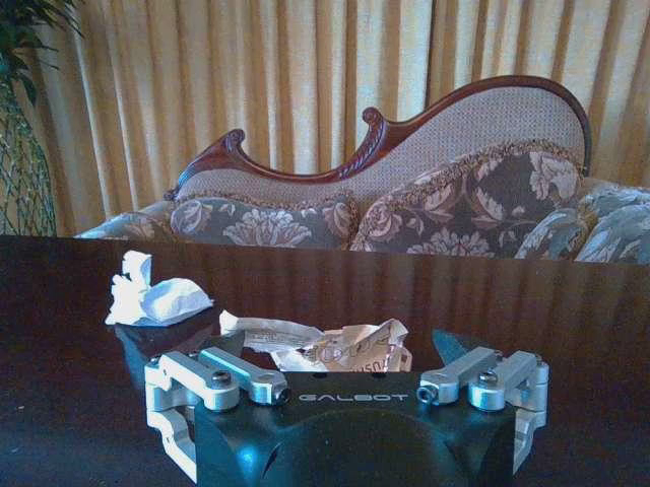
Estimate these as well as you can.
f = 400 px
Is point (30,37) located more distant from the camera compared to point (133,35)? No.
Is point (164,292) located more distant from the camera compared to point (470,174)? No.
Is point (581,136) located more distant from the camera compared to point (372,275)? Yes.
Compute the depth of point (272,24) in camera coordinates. ~1.97 meters.
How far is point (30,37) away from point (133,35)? ~0.52 meters.
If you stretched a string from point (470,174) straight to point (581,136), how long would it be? ~0.50 meters.
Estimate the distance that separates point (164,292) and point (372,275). ~0.20 meters.
